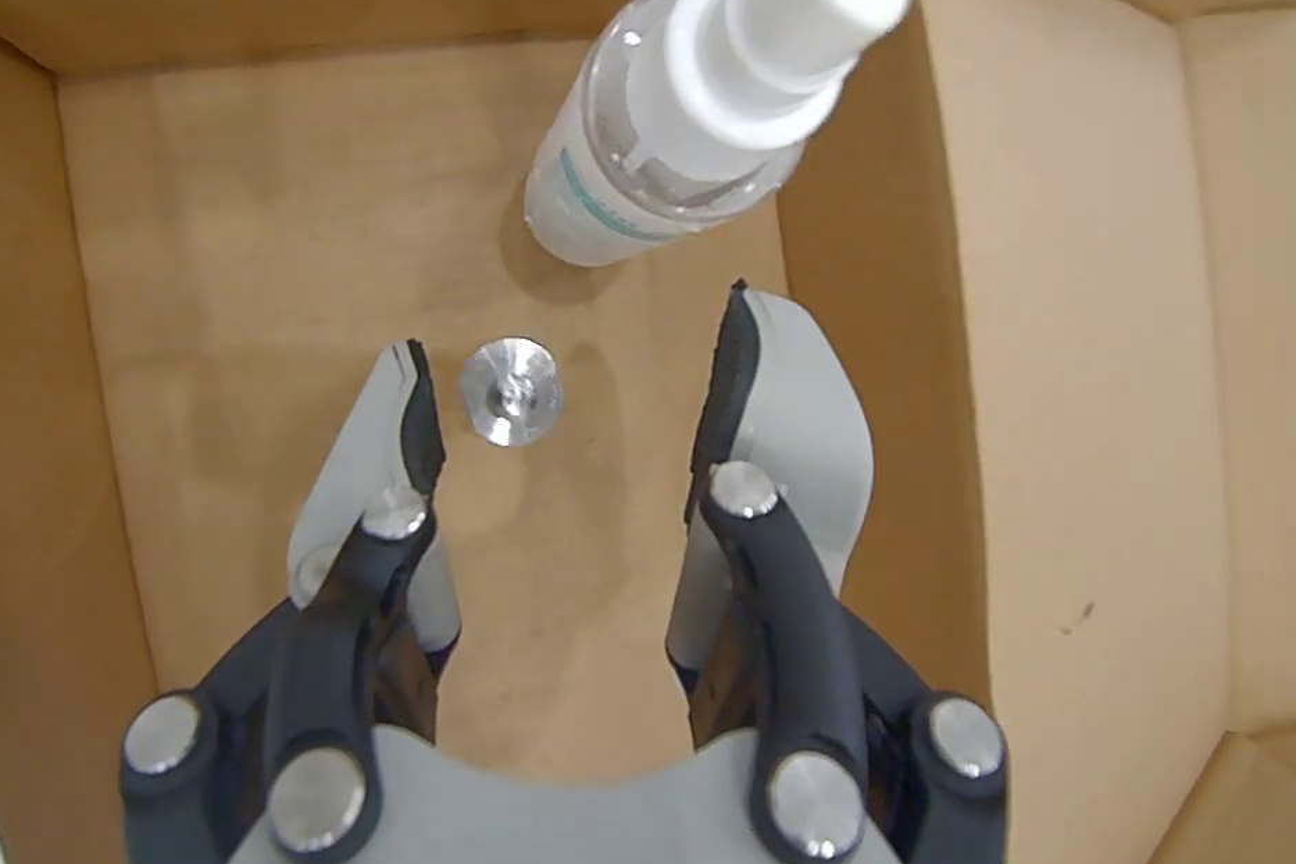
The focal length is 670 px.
Would the small silver disc located at (510,392) go between two walls 70 mm apart? True or false?
True.
Next, the distance between the small silver disc located at (510,392) and the white cap located at (689,122). In mm, please. Digits only.
122
Camera-to-white cap located at (689,122) range? In mm, please. Digits only.
92
